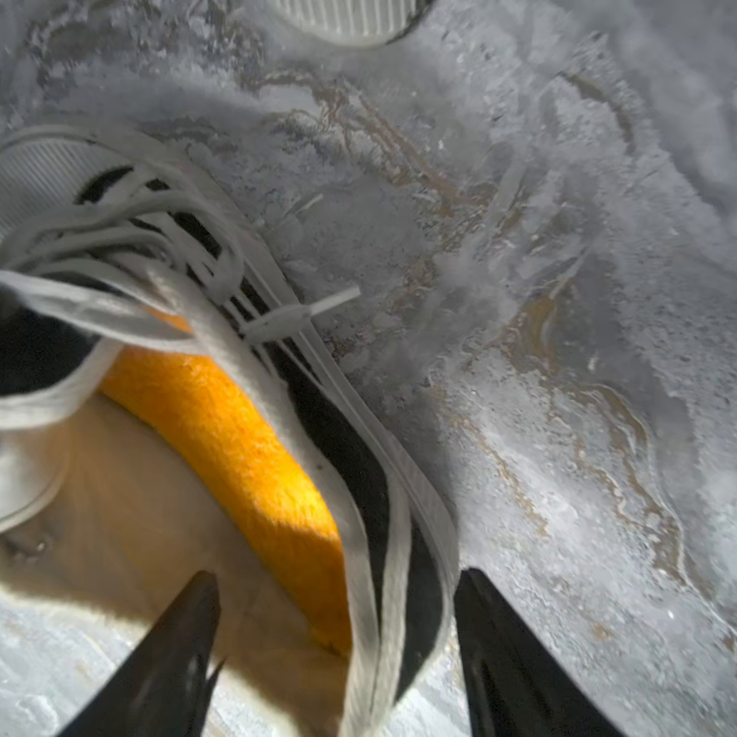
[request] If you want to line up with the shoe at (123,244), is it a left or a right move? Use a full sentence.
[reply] Relative to my fingers, the shoe at (123,244) is on my left.
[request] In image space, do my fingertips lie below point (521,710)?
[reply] No.
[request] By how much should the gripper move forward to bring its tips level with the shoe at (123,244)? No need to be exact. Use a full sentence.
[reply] The approach depth from the fingertips to the shoe at (123,244) is about 6 cm.
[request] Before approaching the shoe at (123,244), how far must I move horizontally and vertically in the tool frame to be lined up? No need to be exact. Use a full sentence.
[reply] It's 6 cm to the left and 6 cm up in the gripper's frame.
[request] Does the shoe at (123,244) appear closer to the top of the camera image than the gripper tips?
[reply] Yes.
